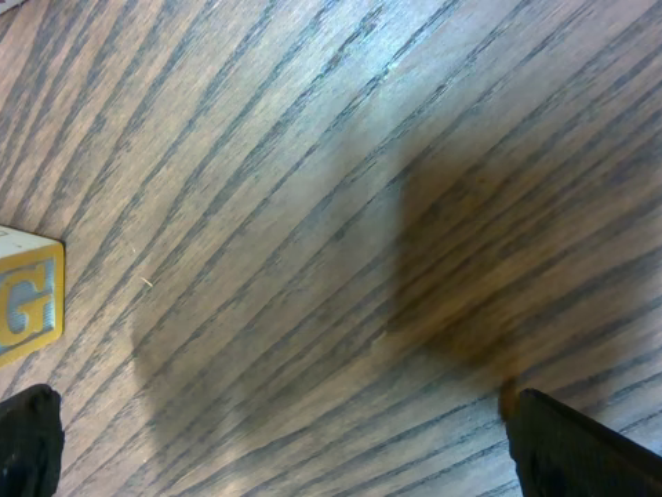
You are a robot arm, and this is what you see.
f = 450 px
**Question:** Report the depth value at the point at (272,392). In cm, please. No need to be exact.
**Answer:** 12 cm

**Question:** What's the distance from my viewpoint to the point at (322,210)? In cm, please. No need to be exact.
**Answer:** 10 cm

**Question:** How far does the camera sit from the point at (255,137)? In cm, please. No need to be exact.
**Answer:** 10 cm

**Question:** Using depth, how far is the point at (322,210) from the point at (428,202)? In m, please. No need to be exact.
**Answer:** 0.02 m

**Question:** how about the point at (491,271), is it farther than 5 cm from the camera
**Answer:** Yes

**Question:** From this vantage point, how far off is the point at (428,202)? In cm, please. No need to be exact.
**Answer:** 10 cm

